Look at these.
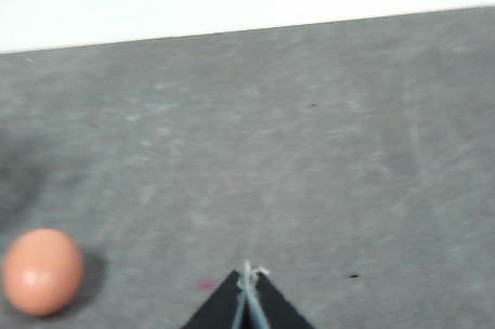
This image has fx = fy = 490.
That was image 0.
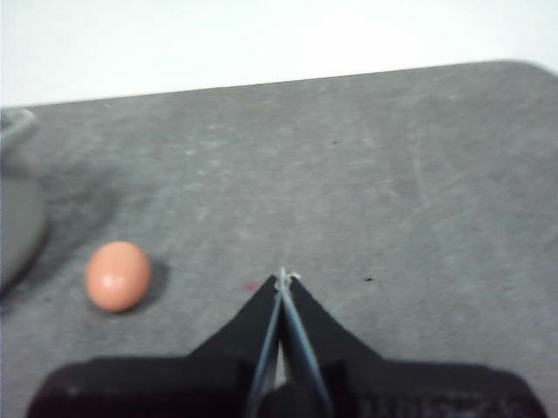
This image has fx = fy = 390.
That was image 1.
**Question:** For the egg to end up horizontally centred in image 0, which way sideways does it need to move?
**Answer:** right

